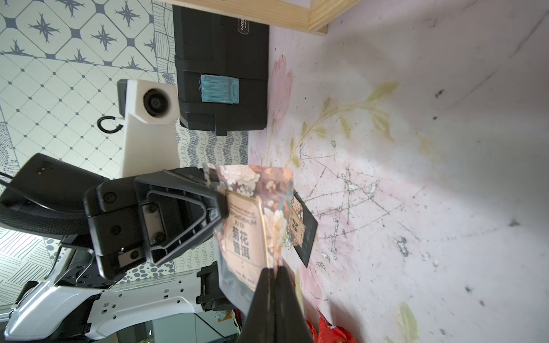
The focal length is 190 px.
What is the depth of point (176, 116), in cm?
17.3
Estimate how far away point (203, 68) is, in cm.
35.5
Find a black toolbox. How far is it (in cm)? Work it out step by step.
Position in the image: (222, 45)
Endpoints: (176, 70), (268, 72)
Apparent span = sqrt((268 - 176)^2 + (72 - 70)^2) = 92 px
True span ≈ 17.6 cm
Depth = focal length * true span / apparent span = 190 * 17.6 / 92 = 36.3 cm
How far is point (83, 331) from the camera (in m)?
0.33
